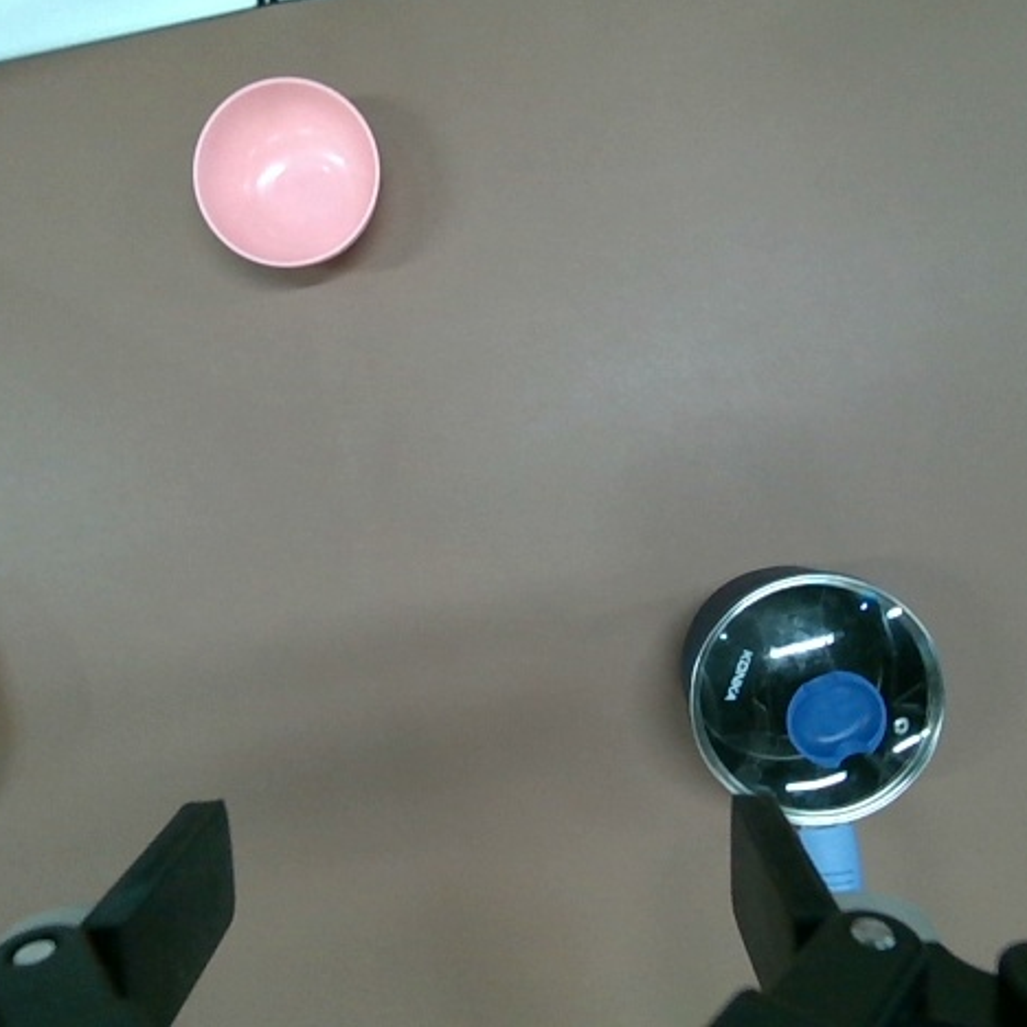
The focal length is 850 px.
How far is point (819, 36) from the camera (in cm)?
64.0
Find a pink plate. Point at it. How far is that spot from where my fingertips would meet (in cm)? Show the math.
Where the fingertips would meet: at (482, 812), depth ~ 16.4 cm
Pink plate: at (286, 170), depth ~ 66.0 cm
Forward = object depth - fingertip depth = 66.0 - 16.4 = 49.6 cm
Right of the fingertips ~ -18.6 cm
Down from the fingertips ~ -32.0 cm
Total distance = sqrt(forward**2 + right**2 + down**2) = sqrt(49.6**2 + (-18.6)**2 + (-32.0)**2) = 61.9 cm
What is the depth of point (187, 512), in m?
0.68
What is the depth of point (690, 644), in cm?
63.1
